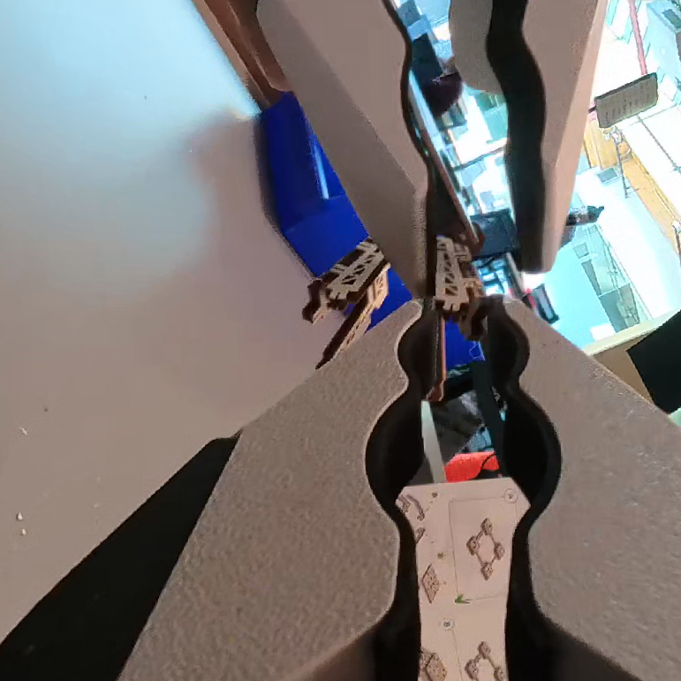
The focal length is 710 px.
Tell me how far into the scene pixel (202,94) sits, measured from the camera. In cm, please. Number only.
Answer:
59.4
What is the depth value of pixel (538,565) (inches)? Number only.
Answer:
2.9
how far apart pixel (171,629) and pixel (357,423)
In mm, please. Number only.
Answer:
35
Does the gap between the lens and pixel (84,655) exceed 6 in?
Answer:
no
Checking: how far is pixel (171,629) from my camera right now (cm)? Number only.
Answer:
7.2
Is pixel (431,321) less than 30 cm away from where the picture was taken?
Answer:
yes
